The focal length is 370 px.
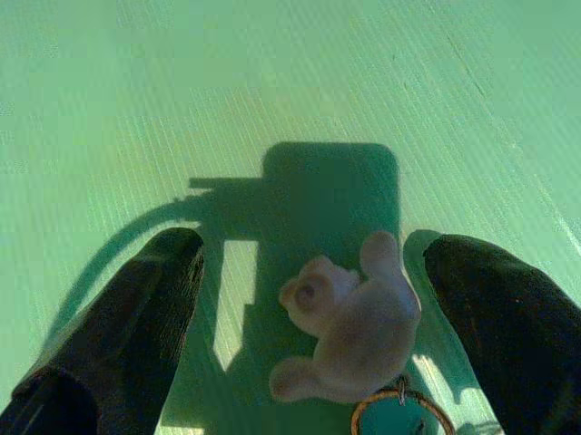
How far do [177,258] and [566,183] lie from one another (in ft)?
0.399

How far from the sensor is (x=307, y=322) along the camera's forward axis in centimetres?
10.3

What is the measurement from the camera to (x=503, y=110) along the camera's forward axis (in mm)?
125

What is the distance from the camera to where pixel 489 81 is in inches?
5.04

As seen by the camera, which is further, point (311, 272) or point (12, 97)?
point (12, 97)

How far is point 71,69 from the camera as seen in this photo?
141 millimetres

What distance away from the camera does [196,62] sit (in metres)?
0.137

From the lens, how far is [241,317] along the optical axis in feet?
0.375

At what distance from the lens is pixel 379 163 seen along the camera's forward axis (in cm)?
12.4

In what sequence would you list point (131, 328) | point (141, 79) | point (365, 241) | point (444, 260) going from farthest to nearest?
point (141, 79) > point (365, 241) > point (444, 260) > point (131, 328)

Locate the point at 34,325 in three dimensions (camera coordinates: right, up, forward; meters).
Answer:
(-0.085, -0.035, 0.119)

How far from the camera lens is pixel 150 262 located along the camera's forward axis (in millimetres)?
78

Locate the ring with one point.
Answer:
(402, 412)

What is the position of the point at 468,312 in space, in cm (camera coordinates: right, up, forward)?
(3.9, -2.1, 8.1)

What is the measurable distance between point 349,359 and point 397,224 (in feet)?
0.151

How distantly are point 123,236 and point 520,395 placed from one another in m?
0.118

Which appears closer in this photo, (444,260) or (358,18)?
(444,260)
